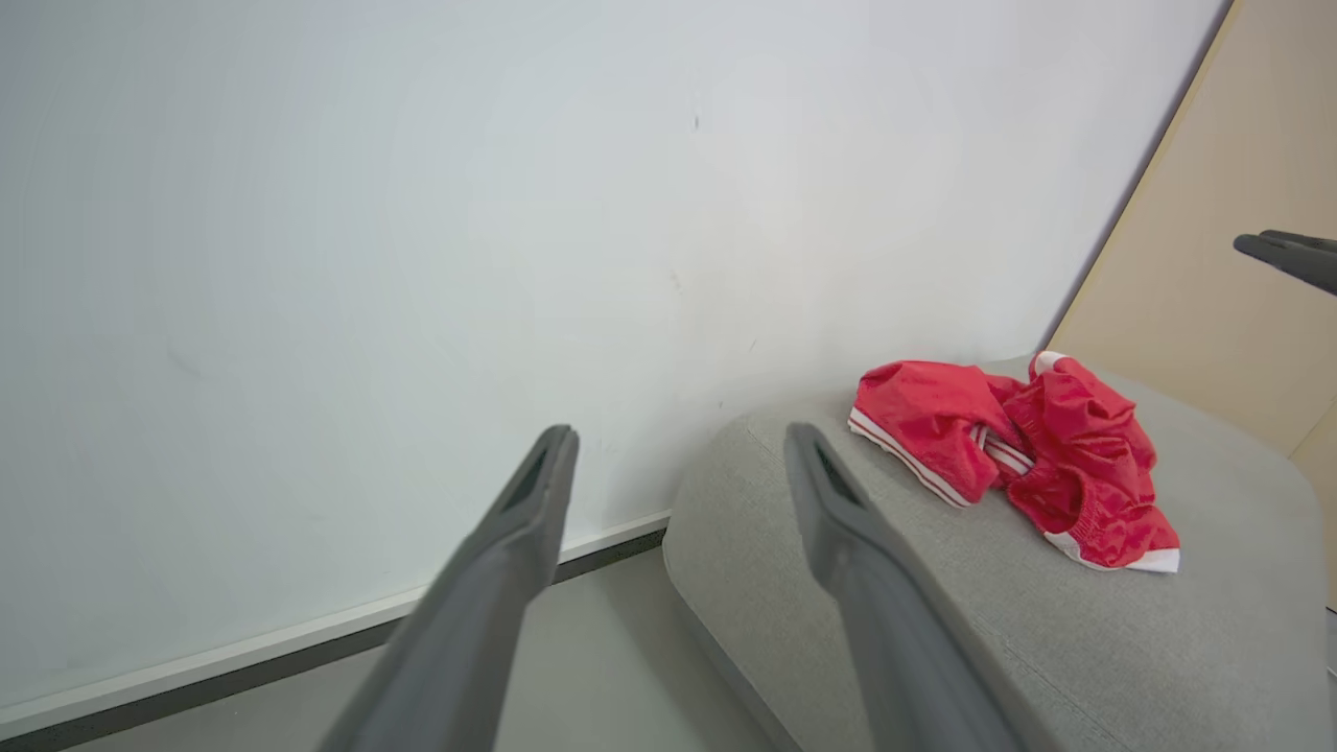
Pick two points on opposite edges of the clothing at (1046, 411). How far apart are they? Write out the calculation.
Actual span ≈ 13.7 cm
Opposite edges: (1009, 497), (1070, 358)
Span in the image = √((1070 − 1009)² + (497 − 358)²) = 152 px
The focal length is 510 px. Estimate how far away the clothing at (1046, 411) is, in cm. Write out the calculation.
Distance = focal length × actual span ÷ span in the image = 510 × 13.7 ÷ 152 = 46.0 cm
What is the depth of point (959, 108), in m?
0.70
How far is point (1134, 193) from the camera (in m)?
1.26
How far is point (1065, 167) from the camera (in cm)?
100.5
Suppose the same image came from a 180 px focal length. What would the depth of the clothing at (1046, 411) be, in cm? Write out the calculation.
Distance = focal length × actual span ÷ span in the image = 180 × 13.7 ÷ 152 = 16.2 cm
